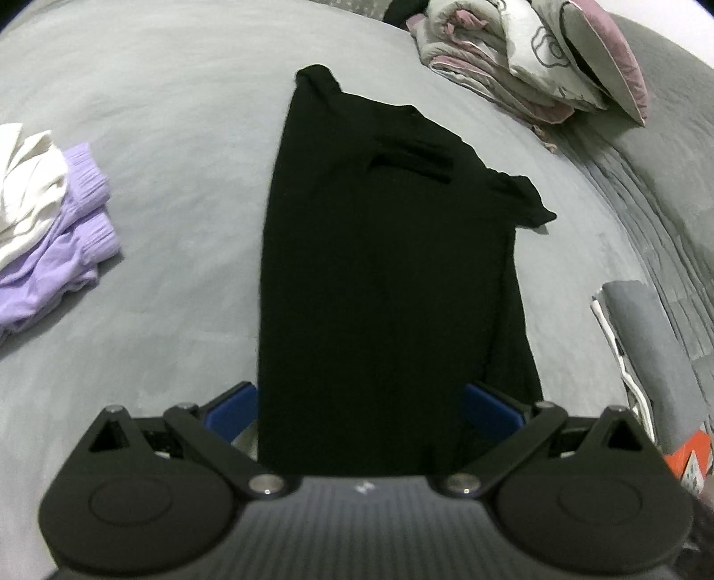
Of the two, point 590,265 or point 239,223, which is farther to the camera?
point 590,265

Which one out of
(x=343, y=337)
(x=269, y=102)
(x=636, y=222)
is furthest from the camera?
(x=636, y=222)

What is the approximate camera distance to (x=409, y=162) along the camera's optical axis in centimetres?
34.4

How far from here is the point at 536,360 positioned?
27.6cm

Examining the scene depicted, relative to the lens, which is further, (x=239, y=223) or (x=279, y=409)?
(x=239, y=223)

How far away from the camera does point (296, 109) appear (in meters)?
0.33

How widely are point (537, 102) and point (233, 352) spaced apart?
3.422ft

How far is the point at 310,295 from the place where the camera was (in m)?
0.22

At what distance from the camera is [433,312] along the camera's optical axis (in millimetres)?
251

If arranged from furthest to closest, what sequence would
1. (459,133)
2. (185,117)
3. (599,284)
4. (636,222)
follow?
(636,222) → (459,133) → (599,284) → (185,117)

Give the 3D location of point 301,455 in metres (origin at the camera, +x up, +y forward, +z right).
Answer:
(-0.076, 0.164, -0.034)

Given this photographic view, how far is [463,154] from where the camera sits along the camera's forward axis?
421mm

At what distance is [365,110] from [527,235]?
266 millimetres

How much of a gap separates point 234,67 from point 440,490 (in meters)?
0.52

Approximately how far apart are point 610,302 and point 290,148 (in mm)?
434

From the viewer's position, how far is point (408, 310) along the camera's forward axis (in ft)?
0.80

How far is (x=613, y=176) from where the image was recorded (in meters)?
0.69

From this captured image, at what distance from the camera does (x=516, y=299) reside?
1.005ft

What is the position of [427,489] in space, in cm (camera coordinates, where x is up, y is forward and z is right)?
(-3.5, 5.9, 1.2)

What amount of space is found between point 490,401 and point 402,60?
85.7 cm

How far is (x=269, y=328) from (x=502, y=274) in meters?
0.23

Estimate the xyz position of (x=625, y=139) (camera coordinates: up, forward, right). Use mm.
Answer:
(485, 634, 731)

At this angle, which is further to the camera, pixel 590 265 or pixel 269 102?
pixel 590 265
